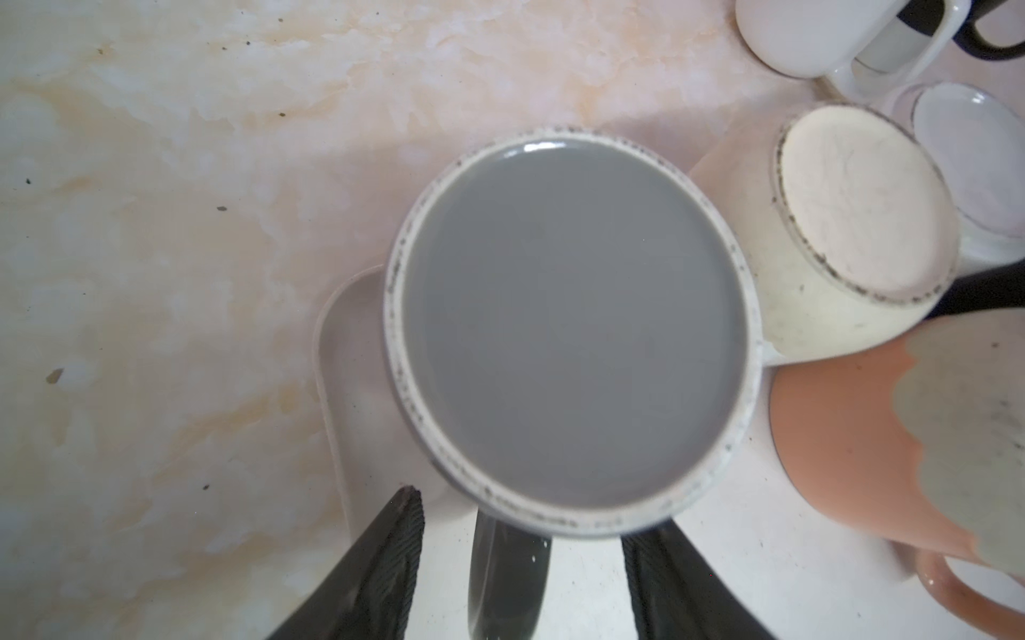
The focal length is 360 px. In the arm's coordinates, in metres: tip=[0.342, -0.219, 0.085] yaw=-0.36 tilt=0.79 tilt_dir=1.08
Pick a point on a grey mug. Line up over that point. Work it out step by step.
Grey mug: at (572, 332)
Where the gripper would land: (492, 476)
Gap right in the picture ~ 0.006 m
Gap up in the picture ~ 0.036 m
Picture right, in the arm's axes = (cos(yaw), sin(yaw)) = (cos(-0.36), sin(-0.36)) = (0.936, -0.352)
Picture up, in the arm's axes = (-sin(yaw), cos(yaw)) = (0.352, 0.936)
Move = gap right * picture right + gap up * picture up = 0.006 * (0.936, -0.352) + 0.036 * (0.352, 0.936) = (0.018, 0.032) m
Goal = tip + move = (0.342, -0.219) + (0.018, 0.032) = (0.360, -0.187) m
Length of the move = sqrt(0.018**2 + 0.032**2) = 0.037 m
Lined up to begin with (within 0.02 m)? 0.037 >= 0.02, so no
